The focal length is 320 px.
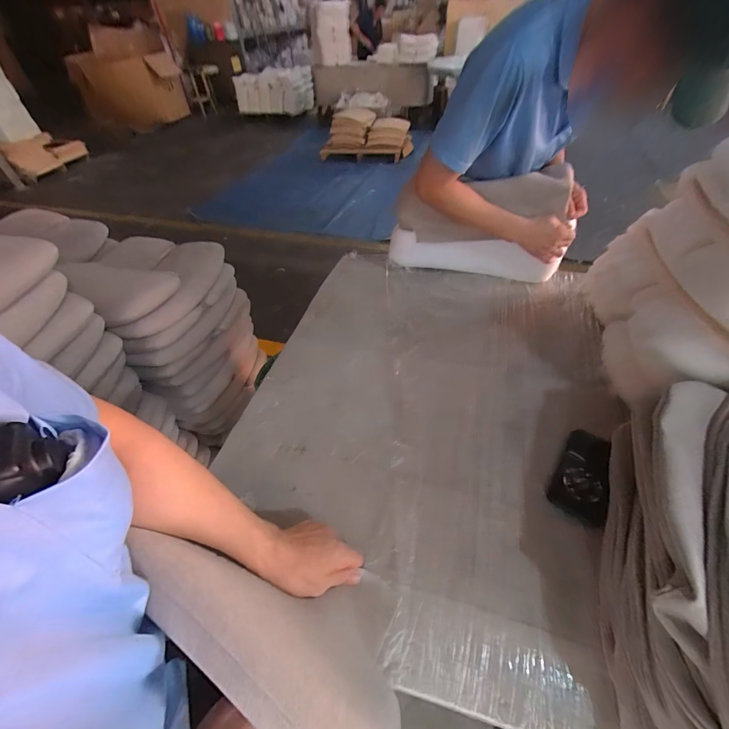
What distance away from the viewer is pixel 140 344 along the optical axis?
909 mm

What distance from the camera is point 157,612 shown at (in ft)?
0.981

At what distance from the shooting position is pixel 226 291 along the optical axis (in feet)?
3.657

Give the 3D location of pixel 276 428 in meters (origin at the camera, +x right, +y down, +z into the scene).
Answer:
(-0.179, 0.131, 0.661)

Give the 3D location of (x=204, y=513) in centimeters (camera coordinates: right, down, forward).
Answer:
(-18.0, 16.8, 36.5)

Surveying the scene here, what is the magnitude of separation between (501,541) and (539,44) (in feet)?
2.633

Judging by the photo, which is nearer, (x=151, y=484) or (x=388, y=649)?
(x=151, y=484)

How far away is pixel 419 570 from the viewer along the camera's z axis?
48.2cm

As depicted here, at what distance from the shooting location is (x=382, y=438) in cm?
62.5

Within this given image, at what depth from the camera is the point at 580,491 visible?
533 millimetres

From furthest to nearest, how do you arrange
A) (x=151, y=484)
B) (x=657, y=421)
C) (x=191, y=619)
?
(x=657, y=421) → (x=151, y=484) → (x=191, y=619)

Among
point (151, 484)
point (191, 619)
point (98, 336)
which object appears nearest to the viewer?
point (191, 619)

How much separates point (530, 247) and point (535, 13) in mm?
435

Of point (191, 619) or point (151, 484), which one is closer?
point (191, 619)

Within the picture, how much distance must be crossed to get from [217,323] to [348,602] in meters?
0.955

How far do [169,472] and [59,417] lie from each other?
0.155 m

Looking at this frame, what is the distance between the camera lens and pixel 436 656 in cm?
42.4

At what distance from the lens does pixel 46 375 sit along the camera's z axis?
10.64 inches

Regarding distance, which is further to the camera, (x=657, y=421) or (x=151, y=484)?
(x=657, y=421)

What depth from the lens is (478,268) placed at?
3.099ft

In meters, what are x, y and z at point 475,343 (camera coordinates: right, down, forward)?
(0.273, -0.051, 0.797)

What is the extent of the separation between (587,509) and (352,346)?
543 mm

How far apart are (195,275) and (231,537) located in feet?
2.981
